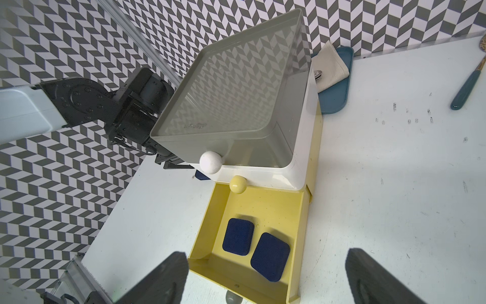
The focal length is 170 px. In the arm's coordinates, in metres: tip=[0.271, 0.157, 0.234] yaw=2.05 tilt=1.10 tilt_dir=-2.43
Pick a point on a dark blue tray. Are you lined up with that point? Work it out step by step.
Dark blue tray: at (338, 89)
Where the gripper would land if lowered vertically: (314, 273)
Gap right in the picture ≈ 0.119 m
Gap up in the picture ≈ 0.349 m
Picture right, in the arm's axes = (cos(yaw), sin(yaw)) = (cos(2.05), sin(2.05)) = (-0.461, 0.887)
Picture up, in the arm's axes = (-sin(yaw), cos(yaw)) = (-0.887, -0.461)
Move = gap right × picture right + gap up × picture up = 0.119 × (-0.461, 0.887) + 0.349 × (-0.887, -0.461) = (-0.364, -0.055) m
New position = tip + move = (0.271, 0.157) + (-0.364, -0.055) = (-0.093, 0.102) m
Length of the move = √((-0.364)² + (-0.055)²) = 0.368 m
Lined up (within 0.02 m)? 0.368 ≥ 0.02, so no
